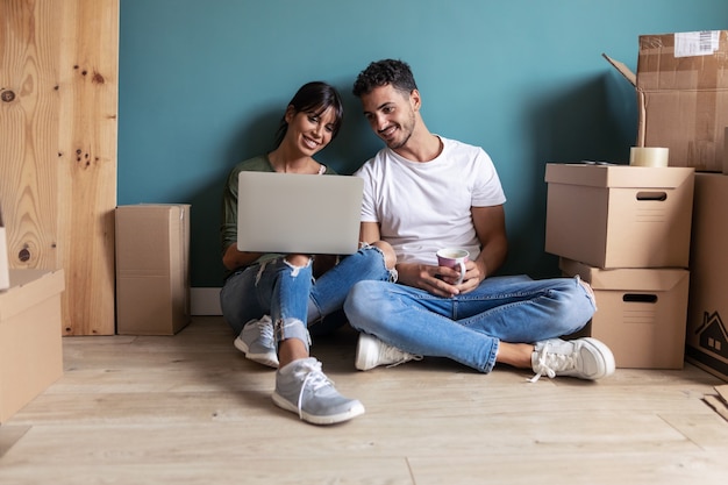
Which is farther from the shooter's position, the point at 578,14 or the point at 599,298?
the point at 578,14

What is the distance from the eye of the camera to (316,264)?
206cm

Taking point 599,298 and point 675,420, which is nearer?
point 675,420

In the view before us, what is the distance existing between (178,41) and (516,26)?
116 cm

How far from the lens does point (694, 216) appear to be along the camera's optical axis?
78.0 inches

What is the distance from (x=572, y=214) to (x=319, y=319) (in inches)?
33.0

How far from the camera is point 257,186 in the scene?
1.70 metres

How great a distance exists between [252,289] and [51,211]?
2.38 feet

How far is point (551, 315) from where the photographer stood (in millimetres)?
1838

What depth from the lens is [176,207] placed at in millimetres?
2186

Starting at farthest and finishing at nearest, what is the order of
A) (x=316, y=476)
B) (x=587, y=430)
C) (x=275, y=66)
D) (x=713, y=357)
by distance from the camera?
(x=275, y=66) → (x=713, y=357) → (x=587, y=430) → (x=316, y=476)

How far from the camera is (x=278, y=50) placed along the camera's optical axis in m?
2.31

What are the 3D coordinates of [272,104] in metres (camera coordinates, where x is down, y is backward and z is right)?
(-0.48, -2.34, -0.31)

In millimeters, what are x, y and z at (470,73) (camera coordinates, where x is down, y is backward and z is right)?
(-588, -2369, 371)

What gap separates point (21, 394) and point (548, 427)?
3.85 ft

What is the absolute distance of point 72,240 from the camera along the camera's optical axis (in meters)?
2.16

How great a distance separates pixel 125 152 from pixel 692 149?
72.4 inches

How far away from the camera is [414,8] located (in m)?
2.33

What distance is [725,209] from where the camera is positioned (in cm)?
184

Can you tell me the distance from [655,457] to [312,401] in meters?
0.70

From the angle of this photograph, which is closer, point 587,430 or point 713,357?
point 587,430

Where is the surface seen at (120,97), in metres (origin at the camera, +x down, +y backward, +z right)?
(-0.49, -2.31, -0.83)

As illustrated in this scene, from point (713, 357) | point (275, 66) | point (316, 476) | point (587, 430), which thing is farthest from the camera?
point (275, 66)
